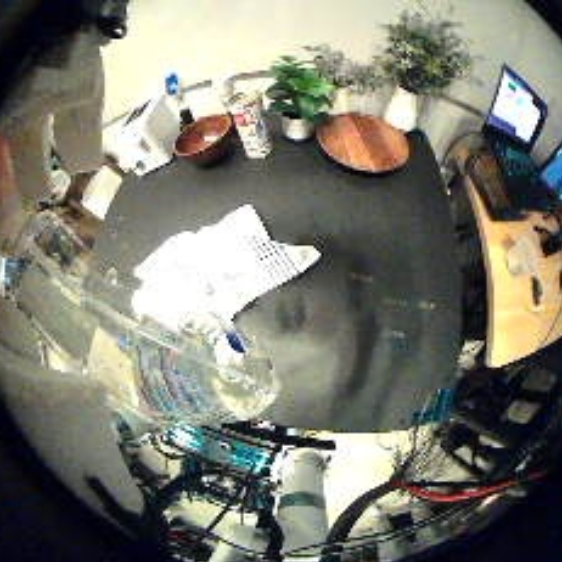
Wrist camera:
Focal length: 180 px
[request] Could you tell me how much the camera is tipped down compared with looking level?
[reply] 77°
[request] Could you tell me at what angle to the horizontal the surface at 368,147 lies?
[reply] 1°
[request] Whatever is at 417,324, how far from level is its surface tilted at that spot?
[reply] 0°
